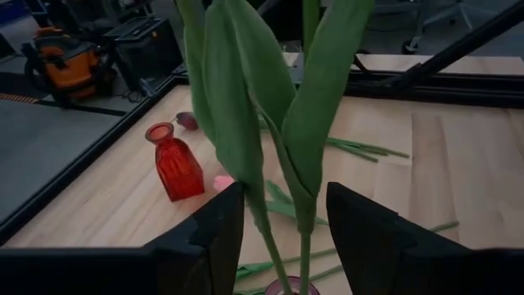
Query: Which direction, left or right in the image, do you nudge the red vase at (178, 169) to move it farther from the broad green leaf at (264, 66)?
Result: left
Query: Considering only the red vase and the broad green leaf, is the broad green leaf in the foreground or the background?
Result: the foreground
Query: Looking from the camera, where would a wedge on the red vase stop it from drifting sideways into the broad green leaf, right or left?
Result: right
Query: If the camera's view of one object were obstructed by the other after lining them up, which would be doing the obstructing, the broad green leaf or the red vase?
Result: the broad green leaf
